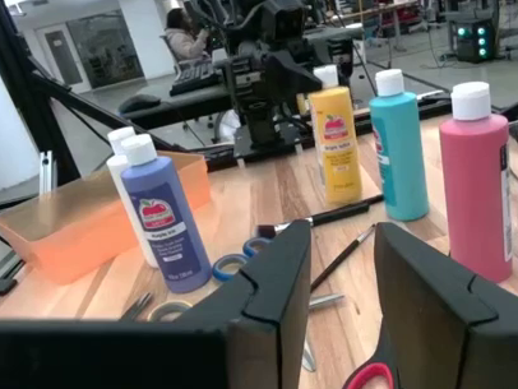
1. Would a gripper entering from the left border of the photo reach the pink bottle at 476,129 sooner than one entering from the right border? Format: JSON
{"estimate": "no"}
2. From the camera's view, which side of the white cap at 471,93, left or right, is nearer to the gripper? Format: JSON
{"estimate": "left"}
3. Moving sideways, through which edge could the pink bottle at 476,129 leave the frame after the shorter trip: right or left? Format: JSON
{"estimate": "right"}
